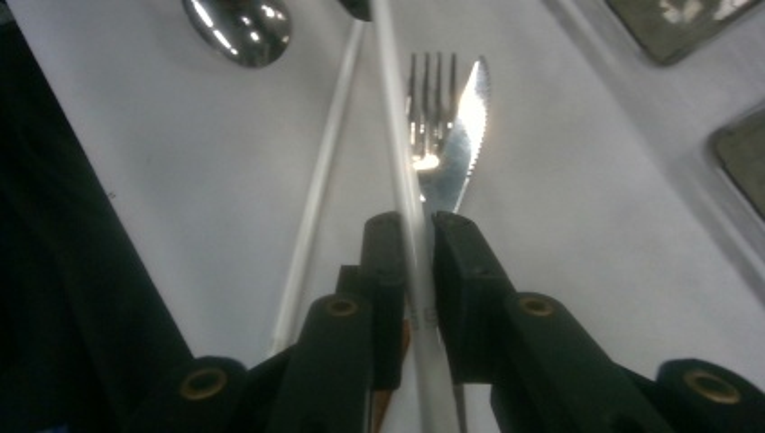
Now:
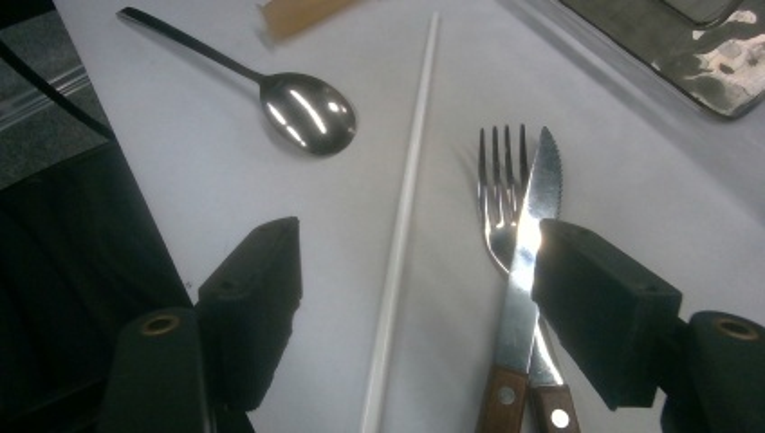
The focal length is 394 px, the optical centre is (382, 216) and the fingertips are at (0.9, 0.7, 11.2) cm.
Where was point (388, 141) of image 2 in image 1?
[323, 56]
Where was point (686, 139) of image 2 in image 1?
[618, 82]
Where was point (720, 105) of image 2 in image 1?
[658, 49]
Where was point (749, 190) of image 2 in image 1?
[661, 138]
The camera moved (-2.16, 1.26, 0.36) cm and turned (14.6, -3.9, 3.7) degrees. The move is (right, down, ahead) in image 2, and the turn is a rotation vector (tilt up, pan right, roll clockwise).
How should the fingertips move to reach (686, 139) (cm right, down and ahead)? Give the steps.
Same point in image 1: (618, 82)
Lens distortion: small
Without the rotation = (618, 82) rotated by (-14.6, 3.9, -3.7) degrees = (635, 169)
Disparity in x = 635 - 686 = -51 px
Pixels from centre = 635 - 382 = 253 px
Depth = (focal length × move right - pixels from centre × move ahead) / disparity = (394 × (-2.16) - 253 × 0.36) / (-51) = (-851.04 - 91.08) / (-51) = -942.12 / (-51) = 18.5 cm
Right of the camera ≈ 14.5 cm
Down from the camera ≈ -3.7 cm
Offset = (right, down, depth) - fingertips = (14.5, -3.7, 18.5) - (0.9, 0.7, 11.2) = (13.6, -4.4, 7.3) cm
Would the fingertips close on that exact spot? no
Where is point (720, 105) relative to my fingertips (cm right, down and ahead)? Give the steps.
Same point in image 1: (658, 49)
Lens distortion: small
Without the rotation = (658, 49) rotated by (-14.6, 3.9, -3.7) degrees = (668, 136)
Disparity in x = 668 - 720 = -52 px
Pixels from centre = 668 - 382 = 286 px
Depth = (focal length × move right - pixels from centre × move ahead) / disparity = (394 × (-2.16) - 286 × 0.36) / (-52) = (-851.04 - 102.96) / (-52) = -954 / (-52) = 18.3 cm
Right of the camera ≈ 15.9 cm
Down from the camera ≈ -5.2 cm
Offset = (right, down, depth) - fingertips = (15.9, -5.2, 18.3) - (0.9, 0.7, 11.2) = (15.0, -5.9, 7.1) cm
Would the fingertips close on that exact spot? no
